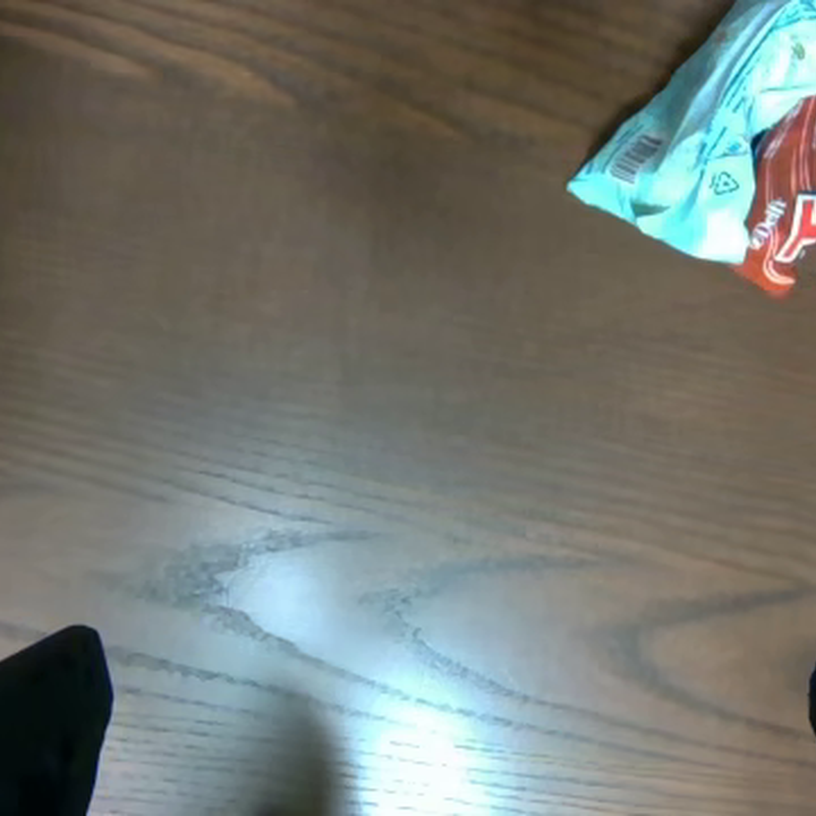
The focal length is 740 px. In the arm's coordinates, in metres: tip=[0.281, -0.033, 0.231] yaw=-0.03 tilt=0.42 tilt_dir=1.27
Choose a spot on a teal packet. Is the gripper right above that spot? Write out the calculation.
Teal packet: pixel (667, 177)
Going straight down, the gripper lands at: (393, 456)
Offset right in the picture ≈ 0.108 m
Offset up in the picture ≈ 0.116 m
Picture right, in the arm's axes = (cos(yaw), sin(yaw)) = (cos(-0.03), sin(-0.03)) = (1.000, -0.030)
Picture up, in the arm's axes = (-sin(yaw), cos(yaw)) = (0.030, 1.000)
Move = offset right × picture right + offset up × picture up = 0.108 × (1.000, -0.030) + 0.116 × (0.030, 1.000) = (0.111, 0.113) m
New position = tip + move = (0.281, -0.033) + (0.111, 0.113) = (0.392, 0.080) m
Distance to move = √(0.111² + 0.113²) = 0.158 m
Lined up (within 0.02 m)? 0.158 ≥ 0.02, so no
